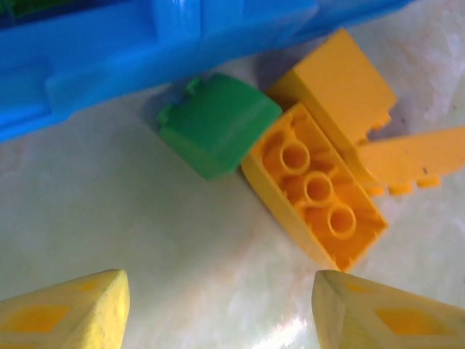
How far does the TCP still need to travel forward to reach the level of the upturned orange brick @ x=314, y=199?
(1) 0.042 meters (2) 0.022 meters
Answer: 1
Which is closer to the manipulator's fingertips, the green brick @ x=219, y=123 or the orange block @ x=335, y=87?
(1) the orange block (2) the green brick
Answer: 2
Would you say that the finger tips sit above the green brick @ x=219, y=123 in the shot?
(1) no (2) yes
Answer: 1
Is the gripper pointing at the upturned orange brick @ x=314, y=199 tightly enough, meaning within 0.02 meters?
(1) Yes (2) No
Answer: 2
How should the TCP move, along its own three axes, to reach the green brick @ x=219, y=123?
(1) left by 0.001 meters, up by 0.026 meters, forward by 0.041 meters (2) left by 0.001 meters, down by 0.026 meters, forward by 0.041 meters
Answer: 1
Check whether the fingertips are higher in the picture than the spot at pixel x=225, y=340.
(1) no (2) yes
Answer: 2
